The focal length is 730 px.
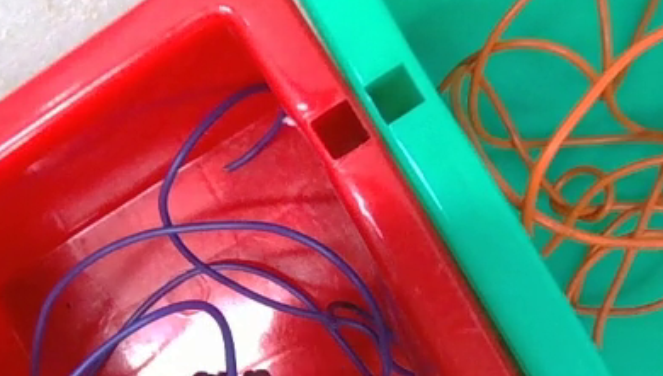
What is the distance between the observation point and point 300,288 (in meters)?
0.189

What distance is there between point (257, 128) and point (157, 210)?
3.4cm

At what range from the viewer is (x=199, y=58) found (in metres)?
0.127

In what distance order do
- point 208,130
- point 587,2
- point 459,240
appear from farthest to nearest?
point 587,2
point 208,130
point 459,240

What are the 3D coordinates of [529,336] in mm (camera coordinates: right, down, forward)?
(29, 22, 110)

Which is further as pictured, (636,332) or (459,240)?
(636,332)

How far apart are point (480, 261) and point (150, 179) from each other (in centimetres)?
10.2

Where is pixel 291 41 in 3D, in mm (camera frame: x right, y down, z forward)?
(-6, -22, 115)

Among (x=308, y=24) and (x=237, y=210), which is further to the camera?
(x=237, y=210)

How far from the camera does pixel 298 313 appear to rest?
18.5cm

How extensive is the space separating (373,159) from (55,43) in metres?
0.124

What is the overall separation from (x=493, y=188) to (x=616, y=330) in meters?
0.090

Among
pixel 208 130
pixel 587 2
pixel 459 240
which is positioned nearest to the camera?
pixel 459 240

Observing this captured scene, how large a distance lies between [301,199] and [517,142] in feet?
0.179

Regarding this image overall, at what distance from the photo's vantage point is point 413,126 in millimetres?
112

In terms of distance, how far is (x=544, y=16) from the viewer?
18.5 cm

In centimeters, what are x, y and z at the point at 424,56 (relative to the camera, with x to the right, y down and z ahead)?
(2.2, -3.2, 18.6)

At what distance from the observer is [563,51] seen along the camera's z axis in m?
0.155

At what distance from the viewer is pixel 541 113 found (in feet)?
0.604

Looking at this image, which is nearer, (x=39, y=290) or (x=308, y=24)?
(x=308, y=24)

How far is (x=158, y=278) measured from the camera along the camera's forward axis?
0.629ft

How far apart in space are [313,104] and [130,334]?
104 mm

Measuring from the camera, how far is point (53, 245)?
0.620 ft
